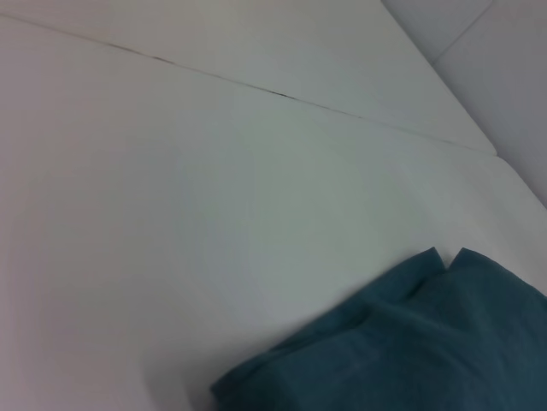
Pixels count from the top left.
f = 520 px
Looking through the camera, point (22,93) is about 0.24 m away.
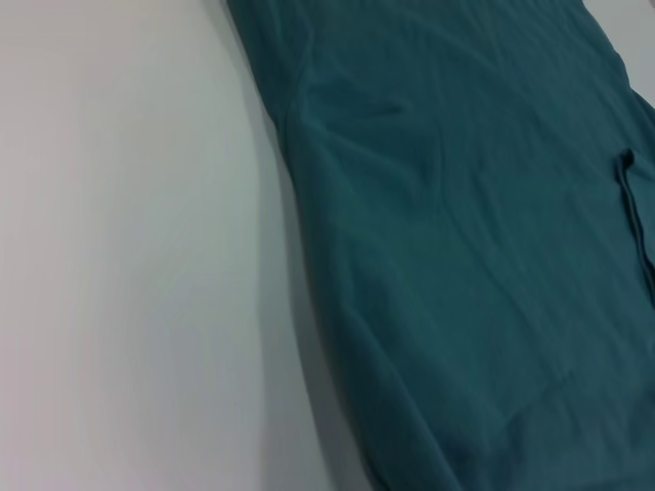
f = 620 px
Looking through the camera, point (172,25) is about 0.26 m away.
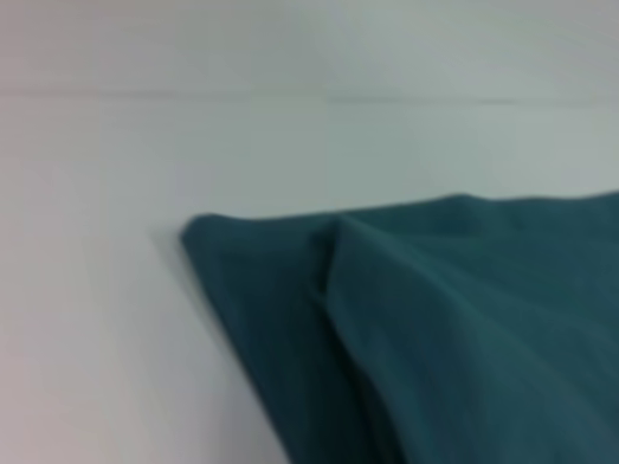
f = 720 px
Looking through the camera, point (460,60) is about 0.60 m away.
